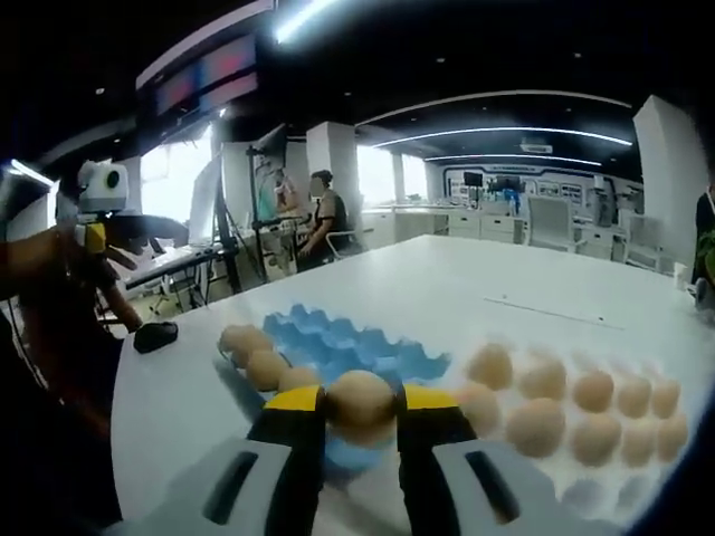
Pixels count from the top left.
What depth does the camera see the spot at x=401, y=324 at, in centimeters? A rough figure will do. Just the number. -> 33
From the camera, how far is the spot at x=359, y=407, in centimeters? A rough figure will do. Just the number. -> 9
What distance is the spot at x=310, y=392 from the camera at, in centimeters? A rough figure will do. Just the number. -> 10
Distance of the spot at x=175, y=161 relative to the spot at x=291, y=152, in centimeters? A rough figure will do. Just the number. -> 244
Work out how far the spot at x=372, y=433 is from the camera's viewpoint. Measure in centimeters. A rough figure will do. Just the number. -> 9
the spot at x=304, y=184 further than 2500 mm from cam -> yep
